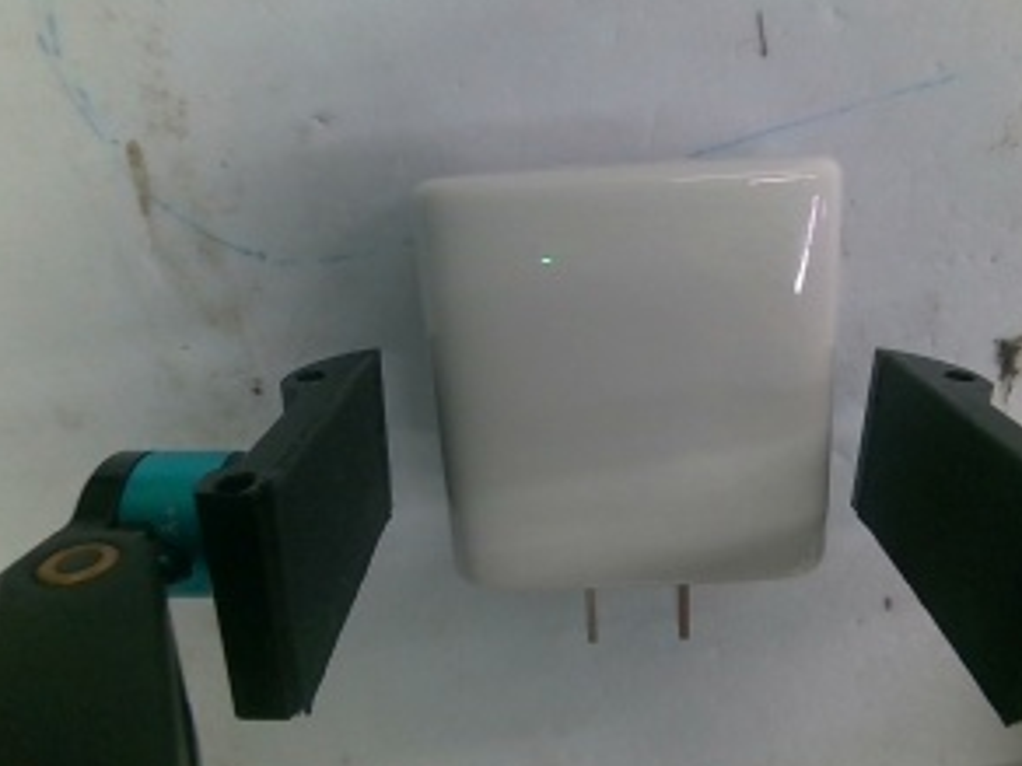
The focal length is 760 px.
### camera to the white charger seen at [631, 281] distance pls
84 millimetres

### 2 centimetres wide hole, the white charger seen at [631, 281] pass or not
no

